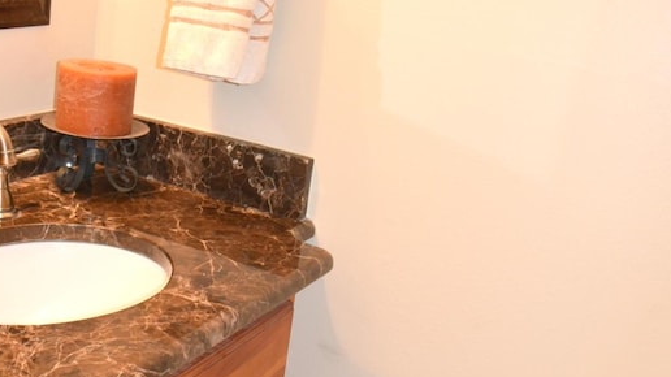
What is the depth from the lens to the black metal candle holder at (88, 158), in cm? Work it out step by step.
Opposite edges: (41, 125), (148, 126)
Actual size across the line of sight ≈ 18.8 cm
Size in the image = sqrt((148 - 41)^2 + (126 - 125)^2) = 107 px
Focal length ≈ 900 px
Depth = focal length * actual size / size in the image = 900 * 18.8 / 107 = 158.1 cm
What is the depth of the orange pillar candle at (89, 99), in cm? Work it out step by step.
Opposite edges: (53, 99), (134, 99)
Actual size across the line of sight ≈ 13.2 cm
Size in the image = 134 - 53 = 81 px
Depth = focal length * actual size / size in the image = 900 * 13.2 / 81 = 146.7 cm
